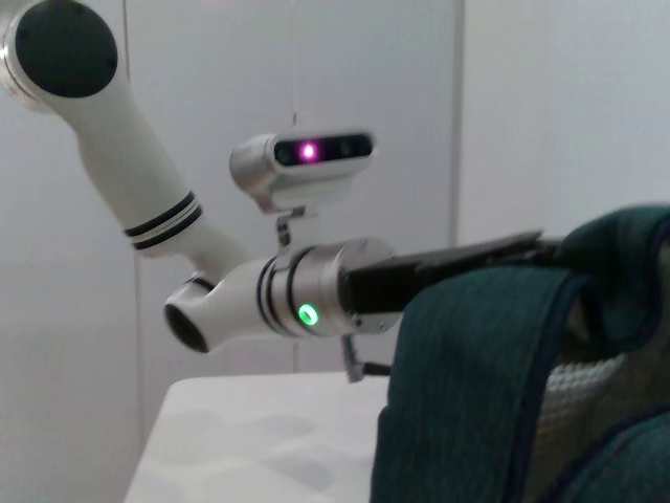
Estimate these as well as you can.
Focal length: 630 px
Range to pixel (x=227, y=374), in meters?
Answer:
Roughly 1.494 m.
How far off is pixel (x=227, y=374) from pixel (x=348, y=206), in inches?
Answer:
~19.1 in
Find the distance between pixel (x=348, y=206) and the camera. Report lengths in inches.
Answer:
It's roughly 56.5 in from the lens.
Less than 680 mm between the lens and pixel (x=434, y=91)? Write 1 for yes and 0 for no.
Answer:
0
